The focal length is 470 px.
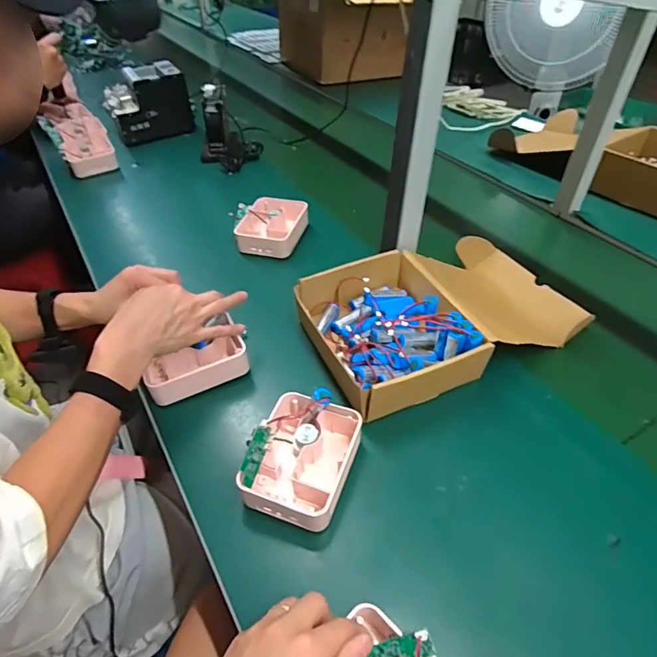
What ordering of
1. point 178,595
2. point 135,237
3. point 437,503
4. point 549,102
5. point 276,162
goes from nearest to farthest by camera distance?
point 437,503
point 178,595
point 135,237
point 276,162
point 549,102

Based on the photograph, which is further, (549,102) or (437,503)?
(549,102)

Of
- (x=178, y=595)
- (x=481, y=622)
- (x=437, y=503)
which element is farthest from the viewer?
(x=178, y=595)

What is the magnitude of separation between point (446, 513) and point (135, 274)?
0.477m

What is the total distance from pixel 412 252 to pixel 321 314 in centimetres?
16.8

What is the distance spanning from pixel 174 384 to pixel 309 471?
19.9 centimetres

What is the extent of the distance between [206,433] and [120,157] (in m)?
0.771

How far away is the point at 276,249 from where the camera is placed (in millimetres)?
807

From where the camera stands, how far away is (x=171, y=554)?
0.641m

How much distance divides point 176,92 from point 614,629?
1272mm

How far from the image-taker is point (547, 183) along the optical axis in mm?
1138

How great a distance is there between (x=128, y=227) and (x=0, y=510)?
2.366ft

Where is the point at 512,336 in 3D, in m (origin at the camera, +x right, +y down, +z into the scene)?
(0.265, 0.011, 0.683)

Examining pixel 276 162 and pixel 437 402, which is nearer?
pixel 437 402

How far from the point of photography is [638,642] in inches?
16.39

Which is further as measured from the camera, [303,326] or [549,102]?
[549,102]

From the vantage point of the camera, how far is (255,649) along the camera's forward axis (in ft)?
1.105

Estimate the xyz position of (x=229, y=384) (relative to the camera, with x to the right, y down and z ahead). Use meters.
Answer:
(-0.131, 0.073, 0.624)

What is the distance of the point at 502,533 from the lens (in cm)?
47.7

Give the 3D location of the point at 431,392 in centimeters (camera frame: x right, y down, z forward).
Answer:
(12.7, 7.9, 58.6)

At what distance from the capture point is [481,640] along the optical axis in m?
0.440

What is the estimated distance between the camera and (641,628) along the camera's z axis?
0.421 meters

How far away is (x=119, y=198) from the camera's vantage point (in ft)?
3.368
